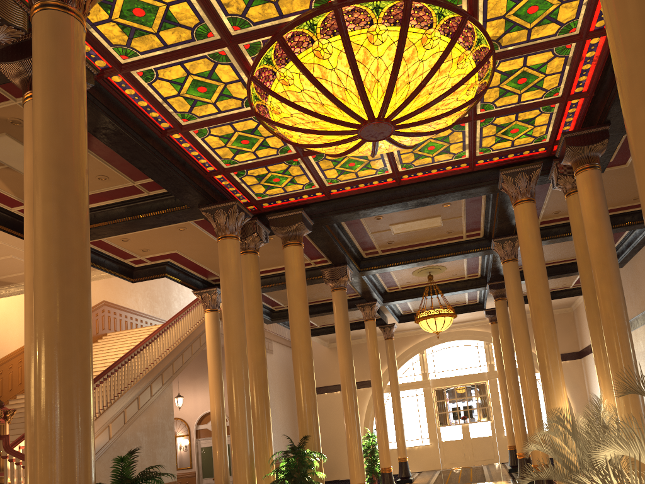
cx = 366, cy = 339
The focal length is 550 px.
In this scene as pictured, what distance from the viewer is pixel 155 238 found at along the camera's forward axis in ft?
35.0

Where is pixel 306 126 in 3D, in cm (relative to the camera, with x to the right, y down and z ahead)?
(-75, -258, 662)

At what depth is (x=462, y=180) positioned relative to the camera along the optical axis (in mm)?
9409

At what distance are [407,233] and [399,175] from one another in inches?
119

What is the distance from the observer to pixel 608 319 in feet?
24.7

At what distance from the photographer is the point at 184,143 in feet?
24.5

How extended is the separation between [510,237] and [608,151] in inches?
140

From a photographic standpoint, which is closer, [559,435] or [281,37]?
[281,37]

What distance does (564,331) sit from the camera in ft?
79.1

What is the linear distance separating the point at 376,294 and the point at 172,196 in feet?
26.0

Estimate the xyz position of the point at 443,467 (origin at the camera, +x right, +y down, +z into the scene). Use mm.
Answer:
(3520, 5647, 24115)

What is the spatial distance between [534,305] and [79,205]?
6.63 metres

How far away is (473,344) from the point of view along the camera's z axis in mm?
24630

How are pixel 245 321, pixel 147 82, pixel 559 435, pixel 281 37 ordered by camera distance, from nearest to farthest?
pixel 281 37 → pixel 147 82 → pixel 559 435 → pixel 245 321

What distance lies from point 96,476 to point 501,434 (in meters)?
16.9

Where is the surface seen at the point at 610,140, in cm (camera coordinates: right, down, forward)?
(363, -300, 823)

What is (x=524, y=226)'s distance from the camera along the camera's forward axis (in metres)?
8.74

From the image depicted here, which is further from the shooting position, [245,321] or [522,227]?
[245,321]

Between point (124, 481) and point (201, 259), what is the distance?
8630 millimetres

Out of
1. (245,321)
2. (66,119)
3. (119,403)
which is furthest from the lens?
(119,403)

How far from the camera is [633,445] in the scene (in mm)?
3399

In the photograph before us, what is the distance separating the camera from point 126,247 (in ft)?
35.9

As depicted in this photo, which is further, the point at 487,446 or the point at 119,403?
the point at 487,446
